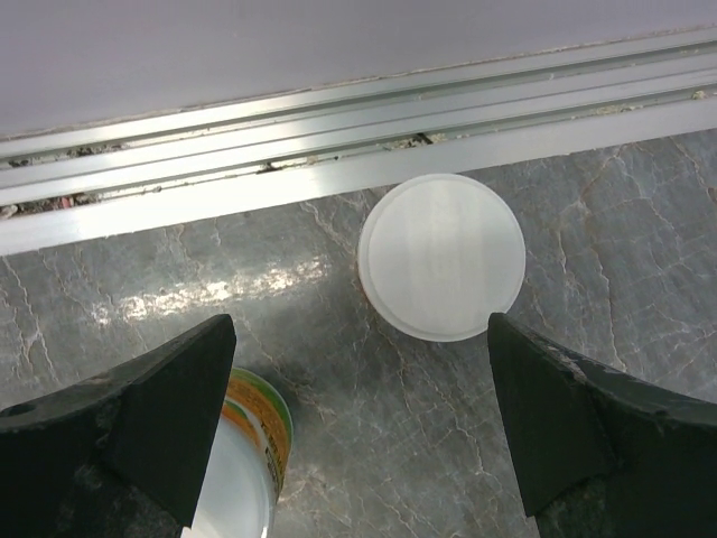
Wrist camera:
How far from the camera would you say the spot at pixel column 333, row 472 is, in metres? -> 0.235 metres
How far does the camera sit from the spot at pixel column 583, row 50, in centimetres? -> 29.4 centimetres
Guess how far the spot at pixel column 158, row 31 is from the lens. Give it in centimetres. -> 26.3 centimetres
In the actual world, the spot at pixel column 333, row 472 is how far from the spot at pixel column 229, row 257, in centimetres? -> 12.9 centimetres
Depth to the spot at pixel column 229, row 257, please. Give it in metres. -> 0.236 metres
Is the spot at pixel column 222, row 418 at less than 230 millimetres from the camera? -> yep
